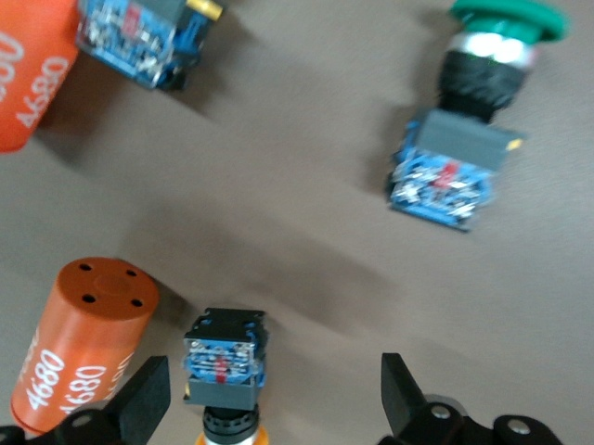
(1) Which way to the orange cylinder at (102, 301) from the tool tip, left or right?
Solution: left
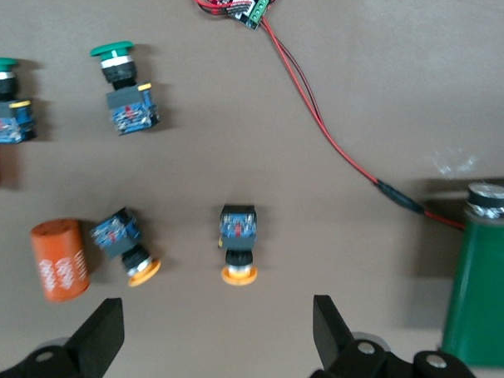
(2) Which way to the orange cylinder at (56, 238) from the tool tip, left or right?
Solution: left
